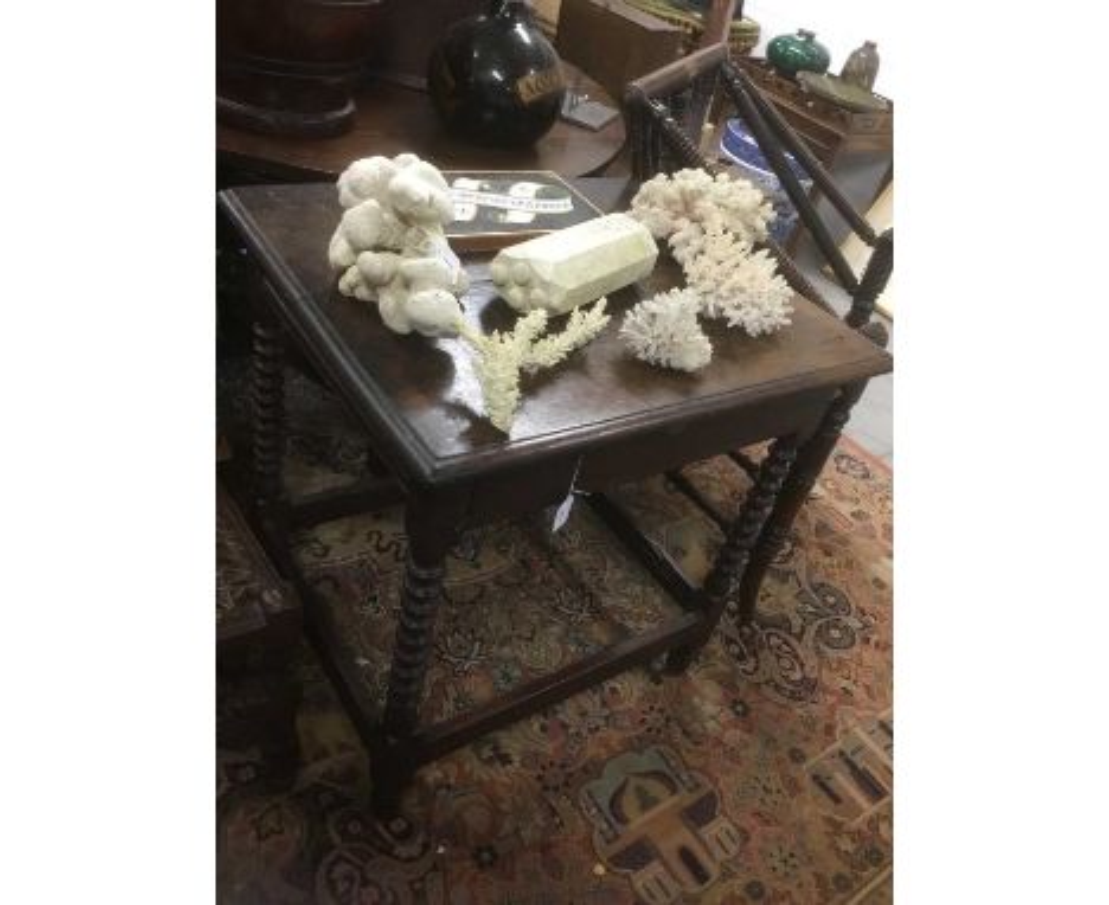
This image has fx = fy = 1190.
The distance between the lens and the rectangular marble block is 1.84 m.
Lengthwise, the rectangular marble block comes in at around 0.25 m.
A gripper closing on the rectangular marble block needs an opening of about 0.12 m.
